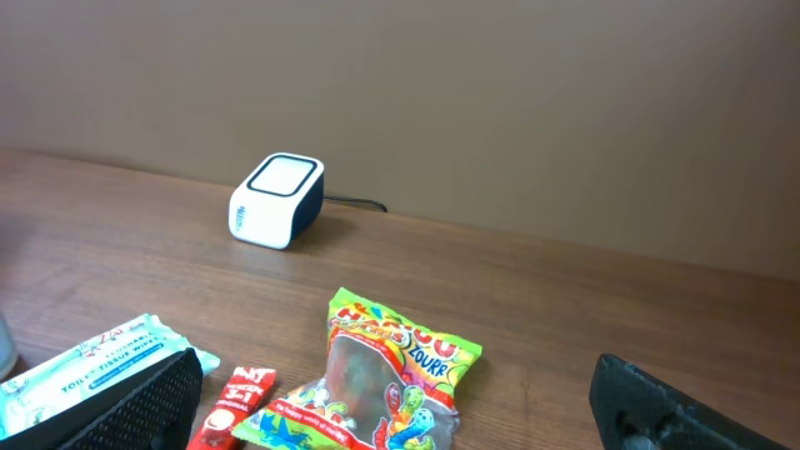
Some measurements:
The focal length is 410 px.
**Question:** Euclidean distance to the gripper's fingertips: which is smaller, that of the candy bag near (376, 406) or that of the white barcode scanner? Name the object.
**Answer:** the candy bag

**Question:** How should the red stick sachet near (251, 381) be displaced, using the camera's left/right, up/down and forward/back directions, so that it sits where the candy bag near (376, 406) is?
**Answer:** right: 9.6 cm; down: 0.4 cm; back: 3.2 cm

